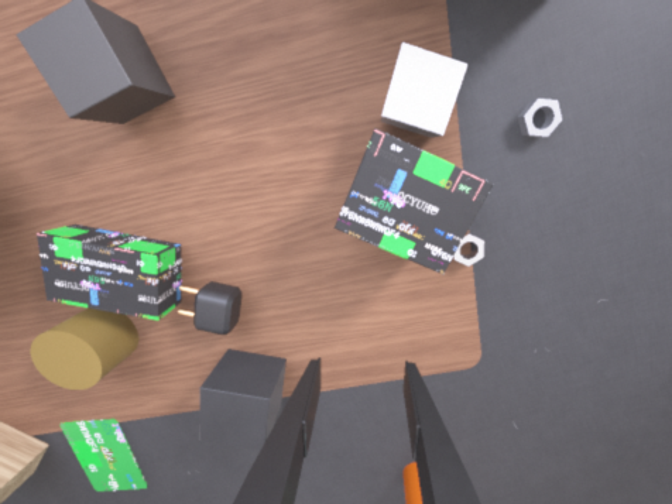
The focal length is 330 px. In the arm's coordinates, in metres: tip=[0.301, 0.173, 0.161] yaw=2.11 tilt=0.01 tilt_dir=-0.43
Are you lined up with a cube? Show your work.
Cube: at (242, 398)
Where the gripper would land: (365, 290)
Error right in the image ≈ -0.081 m
Error up in the image ≈ -0.062 m
Image right, in the arm's axes = (cos(yaw), sin(yaw)) = (cos(2.11), sin(2.11)) = (-0.513, 0.858)
Image up, in the arm's axes = (-sin(yaw), cos(yaw)) = (-0.858, -0.513)
Move = error right * image right + error up * image up = -0.081 * (-0.513, 0.858) + (-0.062) * (-0.858, -0.513) = (0.095, -0.038) m
Goal = tip + move = (0.301, 0.173) + (0.095, -0.038) = (0.396, 0.135) m
Length of the move = sqrt(0.095^2 + (-0.038)^2) = 0.102 m
Lined up (within 0.02 m)? 0.102 >= 0.02, so no
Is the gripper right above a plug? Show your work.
Plug: at (215, 307)
Where the gripper would land: (365, 290)
Error right in the image ≈ -0.102 m
Error up in the image ≈ -0.004 m
Image right, in the arm's axes = (cos(yaw), sin(yaw)) = (cos(2.11), sin(2.11)) = (-0.513, 0.858)
Image up, in the arm's axes = (-sin(yaw), cos(yaw)) = (-0.858, -0.513)
Move = error right * image right + error up * image up = -0.102 * (-0.513, 0.858) + (-0.004) * (-0.858, -0.513) = (0.056, -0.085) m
Goal = tip + move = (0.301, 0.173) + (0.056, -0.085) = (0.357, 0.088) m
Length of the move = sqrt(0.056^2 + (-0.085)^2) = 0.102 m
Lined up (within 0.02 m)? 0.102 >= 0.02, so no
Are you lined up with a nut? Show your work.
Nut: at (473, 253)
Where the gripper would land: (365, 290)
Error right in the image ≈ 0.073 m
Error up in the image ≈ 0.032 m
Image right, in the arm's axes = (cos(yaw), sin(yaw)) = (cos(2.11), sin(2.11)) = (-0.513, 0.858)
Image up, in the arm's axes = (-sin(yaw), cos(yaw)) = (-0.858, -0.513)
Move = error right * image right + error up * image up = 0.073 * (-0.513, 0.858) + 0.032 * (-0.858, -0.513) = (-0.065, 0.046) m
Goal = tip + move = (0.301, 0.173) + (-0.065, 0.046) = (0.236, 0.219) m
Length of the move = sqrt((-0.065)^2 + 0.046^2) = 0.080 m
Lined up (within 0.02 m)? 0.080 >= 0.02, so no
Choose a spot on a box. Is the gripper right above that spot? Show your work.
Box: at (411, 202)
Where the gripper would land: (365, 290)
Error right in the image ≈ 0.021 m
Error up in the image ≈ 0.074 m
Image right, in the arm's axes = (cos(yaw), sin(yaw)) = (cos(2.11), sin(2.11)) = (-0.513, 0.858)
Image up, in the arm's axes = (-sin(yaw), cos(yaw)) = (-0.858, -0.513)
Move = error right * image right + error up * image up = 0.021 * (-0.513, 0.858) + 0.074 * (-0.858, -0.513) = (-0.074, -0.020) m
Goal = tip + move = (0.301, 0.173) + (-0.074, -0.020) = (0.227, 0.153) m
Length of the move = sqrt((-0.074)^2 + (-0.020)^2) = 0.077 m
Lined up (within 0.02 m)? 0.077 >= 0.02, so no
